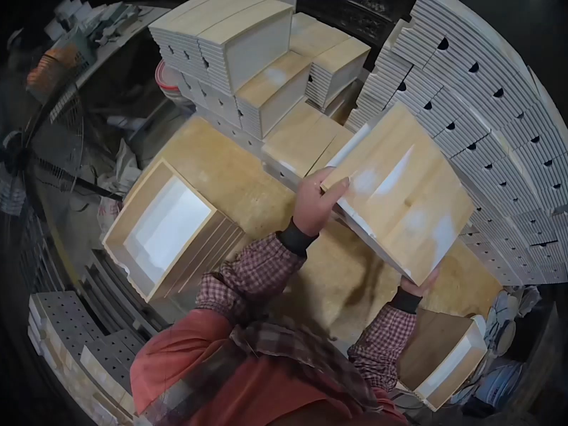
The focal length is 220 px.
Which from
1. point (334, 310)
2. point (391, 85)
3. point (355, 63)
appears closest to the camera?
point (391, 85)

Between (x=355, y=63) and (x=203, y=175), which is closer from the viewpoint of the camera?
(x=355, y=63)

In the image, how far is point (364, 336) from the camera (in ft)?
1.173

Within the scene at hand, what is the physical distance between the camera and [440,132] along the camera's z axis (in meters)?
0.343

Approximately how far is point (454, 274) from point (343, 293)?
41.6 cm

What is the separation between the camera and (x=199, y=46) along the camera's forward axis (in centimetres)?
27.5

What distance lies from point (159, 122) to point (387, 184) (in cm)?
159.7

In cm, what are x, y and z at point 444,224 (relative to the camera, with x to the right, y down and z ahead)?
(27.0, 2.3, 29.7)

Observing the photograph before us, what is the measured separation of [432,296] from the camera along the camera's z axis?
577 millimetres

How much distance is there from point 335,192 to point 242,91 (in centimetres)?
29.0

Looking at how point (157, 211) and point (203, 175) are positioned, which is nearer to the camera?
point (157, 211)

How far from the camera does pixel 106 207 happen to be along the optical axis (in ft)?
3.211

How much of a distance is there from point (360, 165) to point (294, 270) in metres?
0.176

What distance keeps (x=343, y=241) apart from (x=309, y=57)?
500mm

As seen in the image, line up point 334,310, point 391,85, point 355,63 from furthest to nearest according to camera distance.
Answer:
1. point 334,310
2. point 355,63
3. point 391,85

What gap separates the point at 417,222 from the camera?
0.297 meters

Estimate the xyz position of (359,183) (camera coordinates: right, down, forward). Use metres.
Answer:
(0.104, -0.040, 0.289)

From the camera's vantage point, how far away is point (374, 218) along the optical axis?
0.969 ft

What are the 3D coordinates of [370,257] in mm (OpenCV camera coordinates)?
(253, 133, 601)

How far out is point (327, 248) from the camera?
607 mm

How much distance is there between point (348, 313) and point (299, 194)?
1.461ft

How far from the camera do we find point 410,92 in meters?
0.318

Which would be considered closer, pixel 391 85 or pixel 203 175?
pixel 391 85
